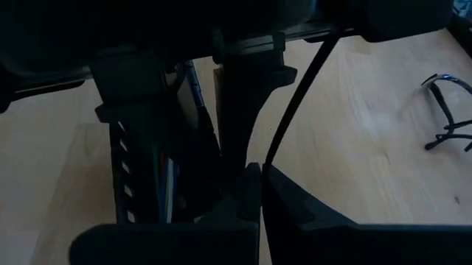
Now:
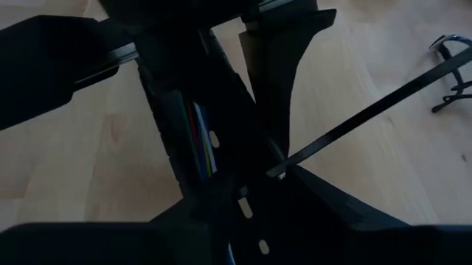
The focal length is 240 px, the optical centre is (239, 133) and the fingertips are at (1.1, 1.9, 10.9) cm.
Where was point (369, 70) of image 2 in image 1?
[365, 100]
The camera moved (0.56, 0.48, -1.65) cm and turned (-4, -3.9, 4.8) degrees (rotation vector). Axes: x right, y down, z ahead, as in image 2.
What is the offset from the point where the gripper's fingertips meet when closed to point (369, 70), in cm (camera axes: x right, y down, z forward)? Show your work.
In image 1: (365, 100)
Lens distortion: small, but there's too little parallax to triangulate reliably
Depth ~ 25.5 cm
Right of the camera ~ 14.0 cm
Down from the camera ~ -6.8 cm
Offset = (right, down, depth) - fingertips = (14.0, -6.8, 25.5) - (1.1, 1.9, 10.9) = (12.9, -8.7, 14.6) cm
Would the fingertips close on that exact spot? no
